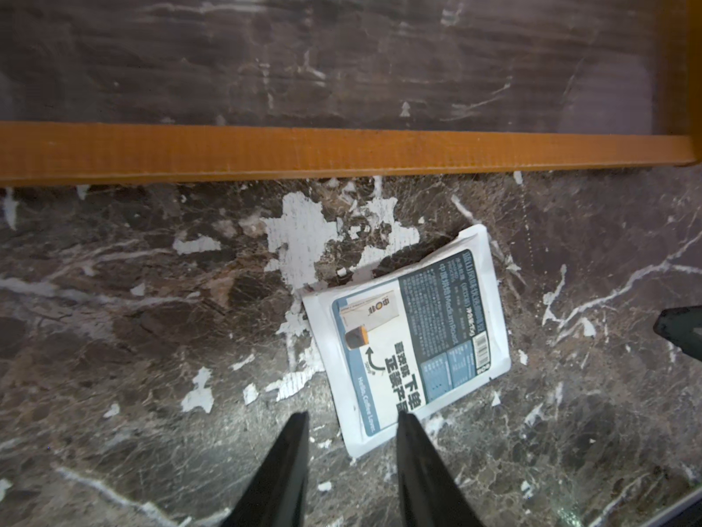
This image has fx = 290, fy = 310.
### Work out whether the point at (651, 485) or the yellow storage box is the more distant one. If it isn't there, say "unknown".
unknown

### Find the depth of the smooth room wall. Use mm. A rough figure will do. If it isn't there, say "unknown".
unknown

### What is the direct line distance between the point at (388, 265) and the point at (180, 23) (mm)? A rough figure will do.
151

### Find the grey-blue pouch and give the pixel. If it isn't there, say "unknown".
(416, 328)

### Which is more close to camera, the point at (108, 141) or the point at (628, 93)?
point at (108, 141)

